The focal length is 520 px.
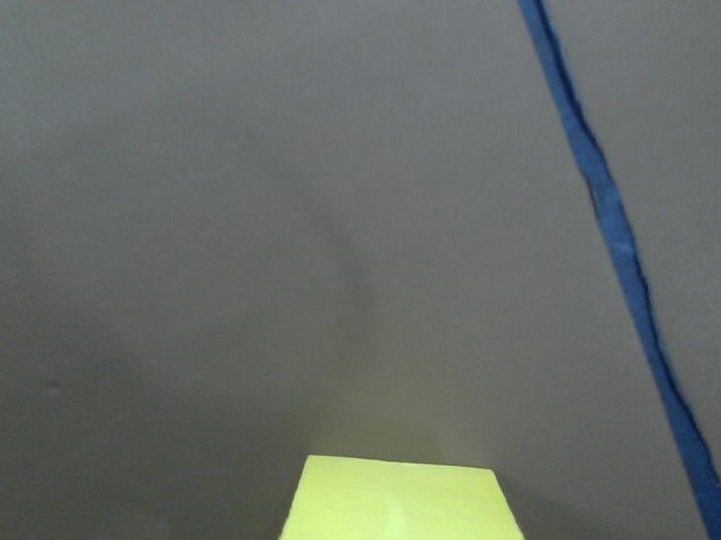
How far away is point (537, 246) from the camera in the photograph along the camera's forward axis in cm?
17.5

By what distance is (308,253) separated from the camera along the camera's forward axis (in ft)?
0.58

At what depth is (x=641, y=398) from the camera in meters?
0.18

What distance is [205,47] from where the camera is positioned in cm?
17.6

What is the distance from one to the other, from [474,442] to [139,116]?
6.24 inches

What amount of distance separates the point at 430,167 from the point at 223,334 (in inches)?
3.55

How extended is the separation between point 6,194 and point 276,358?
0.11 metres

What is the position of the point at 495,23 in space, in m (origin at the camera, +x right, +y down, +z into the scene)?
(0.044, -0.083, 0.173)

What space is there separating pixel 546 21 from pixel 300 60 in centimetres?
8.2

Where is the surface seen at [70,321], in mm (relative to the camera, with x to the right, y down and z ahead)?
(-100, 17, 180)

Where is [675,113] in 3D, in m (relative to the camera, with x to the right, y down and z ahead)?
(0.104, -0.053, 0.172)

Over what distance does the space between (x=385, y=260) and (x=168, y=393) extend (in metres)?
0.09

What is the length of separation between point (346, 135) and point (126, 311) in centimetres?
9.6

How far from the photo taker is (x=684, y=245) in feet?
0.57

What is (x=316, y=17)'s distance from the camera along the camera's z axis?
0.572ft

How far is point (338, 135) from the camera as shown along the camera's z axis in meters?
0.17

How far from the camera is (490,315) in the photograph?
17.6cm

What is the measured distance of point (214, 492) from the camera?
18.1cm
